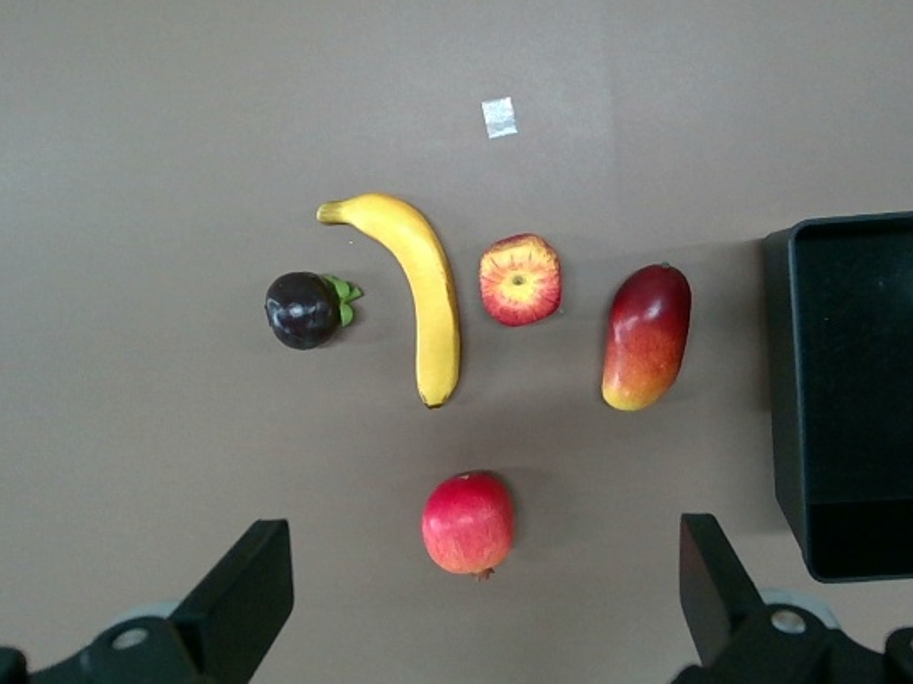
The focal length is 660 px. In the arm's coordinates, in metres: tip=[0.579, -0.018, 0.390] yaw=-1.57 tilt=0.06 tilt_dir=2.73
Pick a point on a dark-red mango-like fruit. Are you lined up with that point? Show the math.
Dark-red mango-like fruit: pixel (653, 302)
Spot straight below the gripper: (529, 301)
Offset right in the image ≈ 0.094 m
Offset up in the image ≈ -0.003 m
Image right, in the arm's axes = (cos(yaw), sin(yaw)) = (cos(-1.57), sin(-1.57)) = (0.001, -1.000)
Image up, in the arm's axes = (-sin(yaw), cos(yaw)) = (1.000, 0.001)
Move = offset right × image right + offset up × image up = 0.094 × (0.001, -1.000) + (-0.003) × (1.000, 0.001) = (-0.003, -0.094) m
Target = tip + move = (0.579, -0.018) + (-0.003, -0.094) = (0.576, -0.112) m
Length of the move = √((-0.003)² + (-0.094)²) = 0.094 m
Lined up (within 0.02 m)? 0.094 ≥ 0.02, so no
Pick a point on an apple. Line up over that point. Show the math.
Apple: pixel (520, 266)
Spot straight below the gripper: (529, 301)
Offset right in the image ≈ -0.006 m
Offset up in the image ≈ 0.027 m
Image right, in the arm's axes = (cos(yaw), sin(yaw)) = (cos(-1.57), sin(-1.57)) = (0.001, -1.000)
Image up, in the arm's axes = (-sin(yaw), cos(yaw)) = (1.000, 0.001)
Move = offset right × image right + offset up × image up = -0.006 × (0.001, -1.000) + 0.027 × (1.000, 0.001) = (0.027, 0.006) m
Target = tip + move = (0.579, -0.018) + (0.027, 0.006) = (0.606, -0.012) m
Length of the move = √(0.027² + 0.006²) = 0.028 m
Lined up before the move (within 0.02 m)? 0.028 ≥ 0.02, so no
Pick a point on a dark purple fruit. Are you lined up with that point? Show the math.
Dark purple fruit: pixel (309, 308)
Spot straight below the gripper: (529, 301)
Offset right in the image ≈ -0.171 m
Offset up in the image ≈ -0.005 m
Image right, in the arm's axes = (cos(yaw), sin(yaw)) = (cos(-1.57), sin(-1.57)) = (0.001, -1.000)
Image up, in the arm's axes = (-sin(yaw), cos(yaw)) = (1.000, 0.001)
Move = offset right × image right + offset up × image up = -0.171 × (0.001, -1.000) + (-0.005) × (1.000, 0.001) = (-0.005, 0.171) m
Target = tip + move = (0.579, -0.018) + (-0.005, 0.171) = (0.574, 0.153) m
Length of the move = √((-0.005)² + 0.171²) = 0.171 m
Lined up (within 0.02 m)? 0.171 ≥ 0.02, so no
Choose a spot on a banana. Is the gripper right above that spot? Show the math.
Banana: pixel (380, 216)
Spot straight below the gripper: (529, 301)
Offset right in the image ≈ -0.117 m
Offset up in the image ≈ 0.064 m
Image right, in the arm's axes = (cos(yaw), sin(yaw)) = (cos(-1.57), sin(-1.57)) = (0.001, -1.000)
Image up, in the arm's axes = (-sin(yaw), cos(yaw)) = (1.000, 0.001)
Move = offset right × image right + offset up × image up = -0.117 × (0.001, -1.000) + 0.064 × (1.000, 0.001) = (0.064, 0.117) m
Target = tip + move = (0.579, -0.018) + (0.064, 0.117) = (0.643, 0.099) m
Length of the move = √(0.064² + 0.117²) = 0.133 m
Lined up (within 0.02 m)? 0.133 ≥ 0.02, so no
